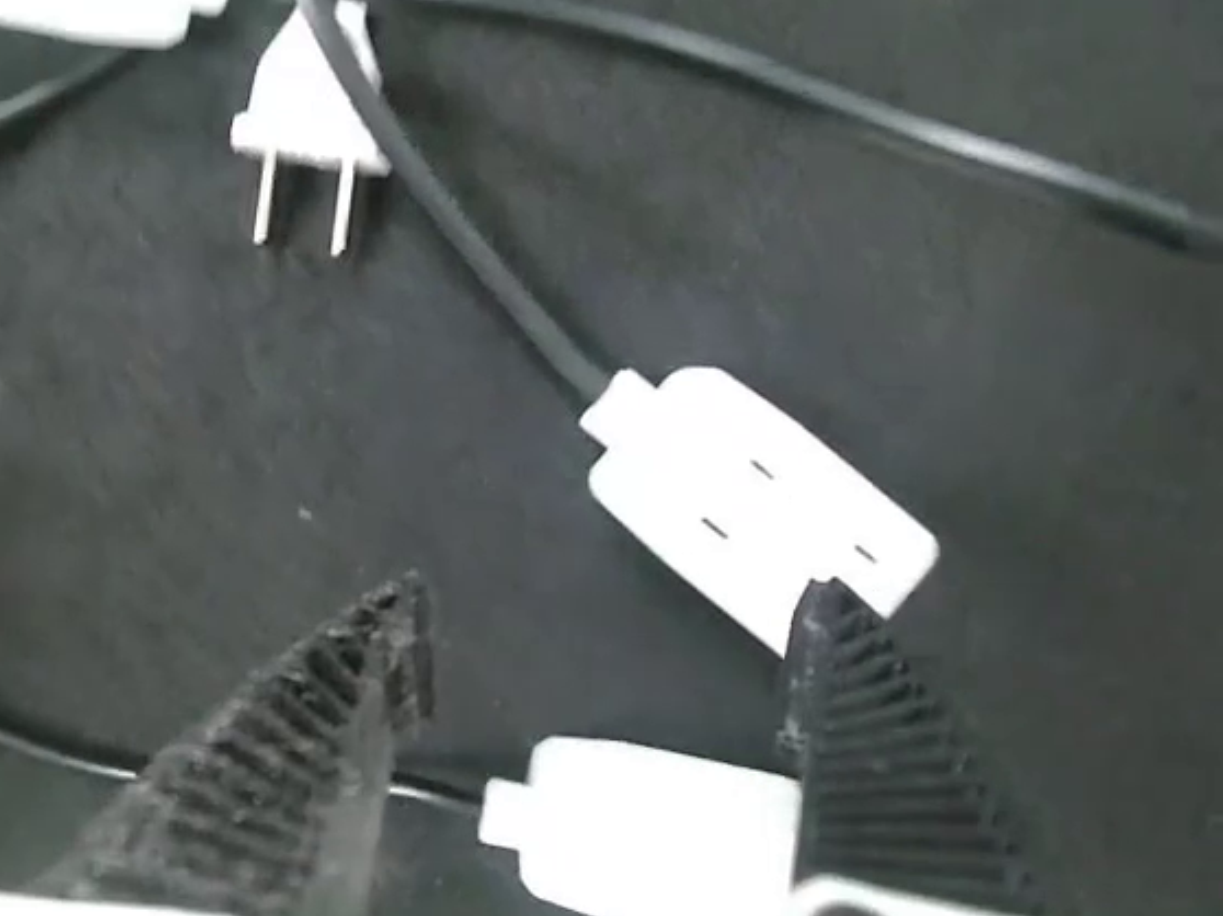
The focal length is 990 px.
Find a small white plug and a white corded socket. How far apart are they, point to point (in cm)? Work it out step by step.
Small white plug: at (299, 119), depth ≈ 15.3 cm
White corded socket: at (713, 476), depth ≈ 15.7 cm
Difference in the image plane ≈ 8.5 cm
Depth difference = 15.7 - 15.3 = 0.4 cm
Straight-line distance = sqrt(difference in the image plane^2 + depth difference^2) = sqrt(8.5^2 + 0.4^2) = 8.5 cm
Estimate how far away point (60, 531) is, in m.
0.17
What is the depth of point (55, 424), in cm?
16.9
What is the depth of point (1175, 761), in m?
0.18
